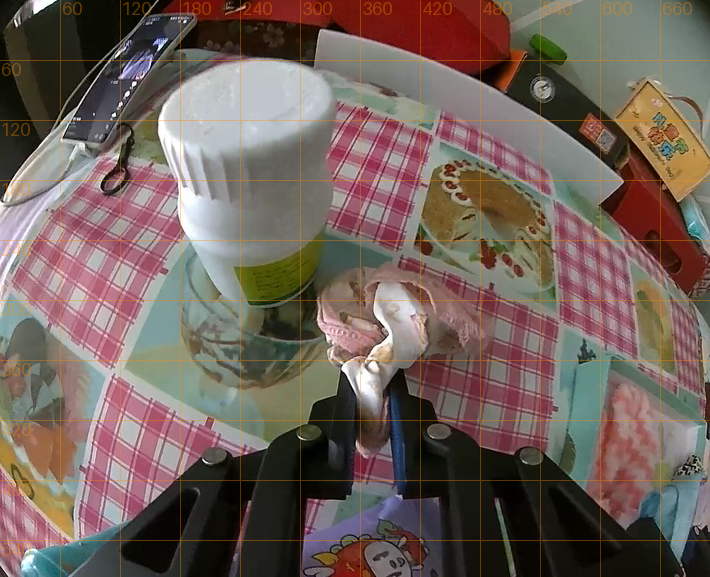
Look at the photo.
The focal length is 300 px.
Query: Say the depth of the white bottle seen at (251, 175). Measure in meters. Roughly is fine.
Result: I'd say 0.06 m.
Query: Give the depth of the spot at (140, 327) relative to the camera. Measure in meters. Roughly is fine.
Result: About 0.13 m.
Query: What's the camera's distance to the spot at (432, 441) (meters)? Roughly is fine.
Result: It's 0.07 m away.
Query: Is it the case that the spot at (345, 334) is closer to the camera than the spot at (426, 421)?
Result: no
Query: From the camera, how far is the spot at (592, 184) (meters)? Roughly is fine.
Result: The depth is 0.27 m.
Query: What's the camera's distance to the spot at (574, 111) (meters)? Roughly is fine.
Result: The camera is 0.23 m from the spot at (574, 111).
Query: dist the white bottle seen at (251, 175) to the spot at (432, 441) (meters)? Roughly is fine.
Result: They're about 0.08 m apart.
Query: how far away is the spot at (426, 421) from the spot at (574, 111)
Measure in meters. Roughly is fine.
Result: My estimate is 0.36 m.
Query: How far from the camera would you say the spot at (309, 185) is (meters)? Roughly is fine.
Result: 0.08 m, roughly.
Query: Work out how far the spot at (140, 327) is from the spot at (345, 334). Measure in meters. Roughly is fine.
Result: ~0.11 m
